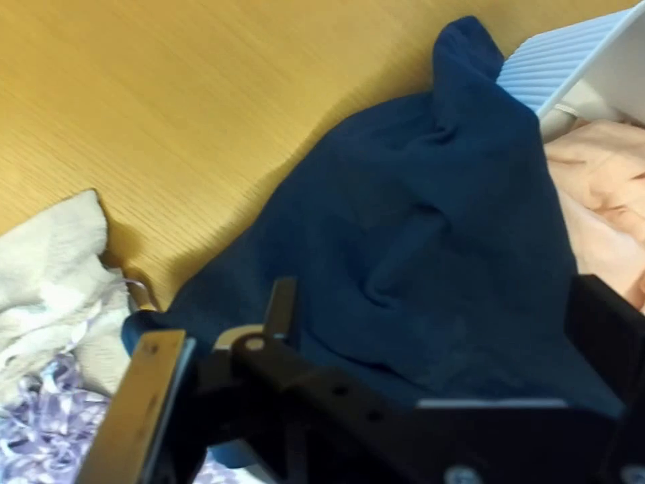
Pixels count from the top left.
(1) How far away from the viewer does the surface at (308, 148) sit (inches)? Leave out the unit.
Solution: 16.4
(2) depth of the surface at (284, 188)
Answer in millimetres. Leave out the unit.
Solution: 405
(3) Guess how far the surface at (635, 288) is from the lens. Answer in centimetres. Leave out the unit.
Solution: 37.1
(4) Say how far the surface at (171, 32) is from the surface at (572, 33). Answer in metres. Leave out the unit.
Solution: 0.290
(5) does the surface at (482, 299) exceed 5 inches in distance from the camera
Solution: yes
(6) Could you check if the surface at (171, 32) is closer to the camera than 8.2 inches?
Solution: no
